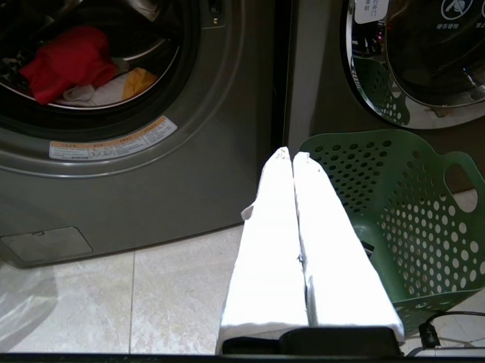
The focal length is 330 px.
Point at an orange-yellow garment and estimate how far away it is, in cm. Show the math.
Position in the image: (141, 79)
Endpoints: (122, 94), (148, 71)
Size in pixels = sqrt((148 - 122)**2 + (94 - 71)**2) = 35 px
Real size ~ 7.5 cm
Depth = focal length * real size / size in pixels = 330 * 7.5 / 35 = 70.7 cm
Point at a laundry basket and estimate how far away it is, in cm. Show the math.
Position in the image: (435, 257)
Endpoints: (372, 131), (468, 297)
Size in pixels = sqrt((468 - 372)**2 + (297 - 131)**2) = 192 px
Real size ~ 36.4 cm
Depth = focal length * real size / size in pixels = 330 * 36.4 / 192 = 62.6 cm
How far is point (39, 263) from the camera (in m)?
0.81
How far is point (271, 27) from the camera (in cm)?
55.7
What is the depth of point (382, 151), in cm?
75.2
